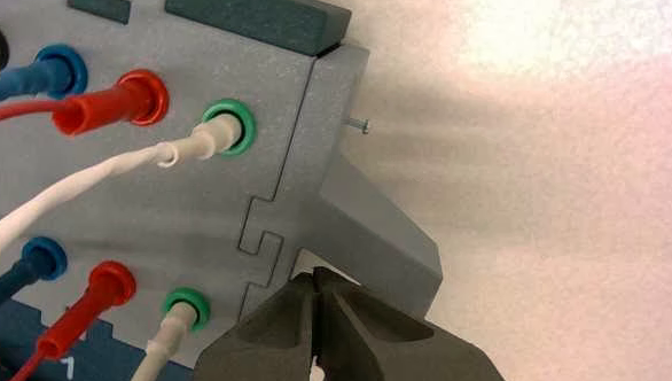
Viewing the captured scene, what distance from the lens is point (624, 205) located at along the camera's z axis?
20.6cm

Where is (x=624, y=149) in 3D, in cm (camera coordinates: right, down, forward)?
(10.9, -1.6, 19.9)

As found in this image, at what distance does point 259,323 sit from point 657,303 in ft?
0.637

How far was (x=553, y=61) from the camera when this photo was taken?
19.1cm

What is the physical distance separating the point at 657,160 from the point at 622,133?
17 mm

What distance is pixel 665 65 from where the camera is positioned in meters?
0.188

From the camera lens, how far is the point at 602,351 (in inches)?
8.97

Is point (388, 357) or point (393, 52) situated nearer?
point (388, 357)

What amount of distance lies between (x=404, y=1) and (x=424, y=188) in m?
0.075

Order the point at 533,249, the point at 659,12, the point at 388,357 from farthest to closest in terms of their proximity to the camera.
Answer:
the point at 533,249 > the point at 659,12 > the point at 388,357

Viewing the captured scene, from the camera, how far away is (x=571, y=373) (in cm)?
23.3

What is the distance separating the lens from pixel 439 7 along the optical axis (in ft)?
0.618

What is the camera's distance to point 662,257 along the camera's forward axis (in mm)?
211

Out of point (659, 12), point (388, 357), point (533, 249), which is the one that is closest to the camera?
point (388, 357)

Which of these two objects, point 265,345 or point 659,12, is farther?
point 659,12

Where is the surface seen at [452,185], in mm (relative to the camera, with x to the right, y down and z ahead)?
(48, -2, 211)

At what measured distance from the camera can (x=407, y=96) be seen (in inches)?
7.90

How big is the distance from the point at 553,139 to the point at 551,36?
39mm

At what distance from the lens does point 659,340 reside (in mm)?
223

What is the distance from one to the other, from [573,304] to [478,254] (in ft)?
0.153

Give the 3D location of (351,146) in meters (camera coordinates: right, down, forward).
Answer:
(0.006, -0.019, 0.210)

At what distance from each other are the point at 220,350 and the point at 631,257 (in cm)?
19.1
